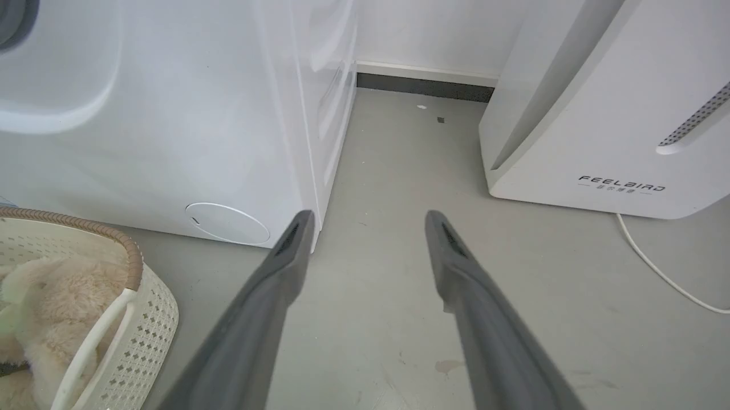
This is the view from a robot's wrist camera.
From the camera, how far is the point at (x=260, y=384)?
1: 11 cm 2: 6 cm 3: 19 cm 4: 4 cm
2
Need the farther of the point at (x=450, y=214) and the point at (x=221, y=17) from the camera.
1: the point at (x=221, y=17) 2: the point at (x=450, y=214)
2
Is the point at (x=217, y=394) further away from the camera than the point at (x=127, y=43)?
1: Yes 2: No
2
Compare the point at (x=448, y=239) with the point at (x=455, y=364): which one is closer to the camera?
1: the point at (x=455, y=364) 2: the point at (x=448, y=239)
2
Using depth, how far is the point at (x=450, y=214) from the point at (x=221, y=17)?
1: 45 cm 2: 24 cm
1
